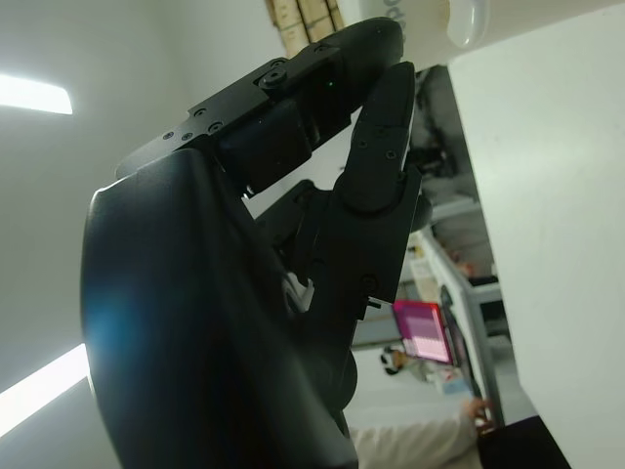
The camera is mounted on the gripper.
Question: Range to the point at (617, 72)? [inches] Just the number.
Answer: 7

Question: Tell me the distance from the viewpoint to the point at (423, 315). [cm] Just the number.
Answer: 126

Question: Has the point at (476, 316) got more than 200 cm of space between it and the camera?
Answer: Nope.

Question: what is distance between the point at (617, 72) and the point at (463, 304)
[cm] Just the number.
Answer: 88

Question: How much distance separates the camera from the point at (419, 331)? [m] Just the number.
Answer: 1.31

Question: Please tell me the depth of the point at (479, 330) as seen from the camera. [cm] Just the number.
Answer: 90

